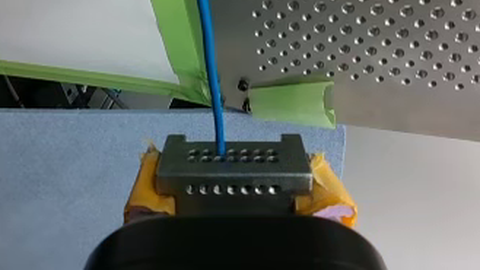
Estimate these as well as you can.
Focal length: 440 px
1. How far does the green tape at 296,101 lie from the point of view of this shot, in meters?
around 0.404 meters
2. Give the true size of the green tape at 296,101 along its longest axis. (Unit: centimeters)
around 7.6 centimeters
